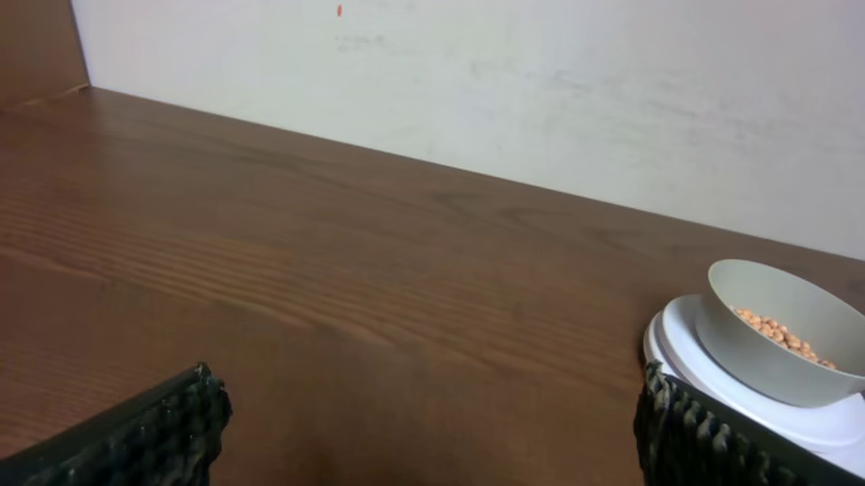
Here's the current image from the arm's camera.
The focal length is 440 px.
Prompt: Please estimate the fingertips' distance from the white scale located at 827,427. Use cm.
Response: 33

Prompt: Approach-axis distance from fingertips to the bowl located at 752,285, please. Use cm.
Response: 23

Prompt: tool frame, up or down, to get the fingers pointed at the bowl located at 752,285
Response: down

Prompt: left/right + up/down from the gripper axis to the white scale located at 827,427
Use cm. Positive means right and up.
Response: (26, -16)

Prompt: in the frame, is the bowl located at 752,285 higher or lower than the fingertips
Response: higher

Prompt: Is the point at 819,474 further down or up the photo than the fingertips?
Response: down

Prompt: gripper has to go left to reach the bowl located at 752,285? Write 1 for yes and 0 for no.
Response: 0

